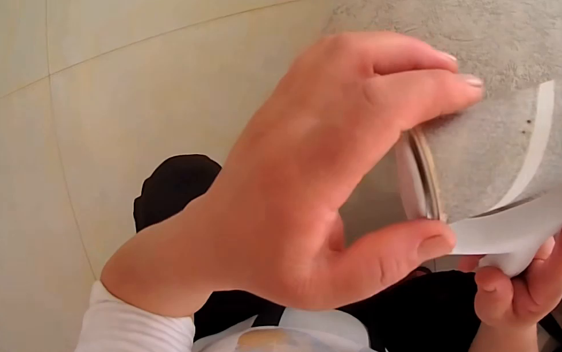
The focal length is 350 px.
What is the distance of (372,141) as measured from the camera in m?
0.10

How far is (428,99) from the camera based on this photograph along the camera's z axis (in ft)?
0.34

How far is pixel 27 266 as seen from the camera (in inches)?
28.28

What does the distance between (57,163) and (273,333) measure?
27.48 inches

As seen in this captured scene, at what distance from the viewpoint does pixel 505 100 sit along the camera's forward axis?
0.11 metres

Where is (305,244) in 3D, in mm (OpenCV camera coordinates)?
(8, 24, 121)

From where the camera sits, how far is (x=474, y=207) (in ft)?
0.38

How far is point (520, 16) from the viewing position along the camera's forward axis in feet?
0.79

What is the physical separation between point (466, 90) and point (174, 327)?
270mm

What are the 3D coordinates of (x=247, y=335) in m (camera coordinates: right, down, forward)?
(-0.033, 0.152, 0.311)

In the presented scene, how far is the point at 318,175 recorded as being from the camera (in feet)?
0.37

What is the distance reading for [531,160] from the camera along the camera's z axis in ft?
0.34

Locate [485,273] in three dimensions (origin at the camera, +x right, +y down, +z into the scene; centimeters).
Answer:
(11.8, 6.0, 17.5)

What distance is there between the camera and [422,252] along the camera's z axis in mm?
117
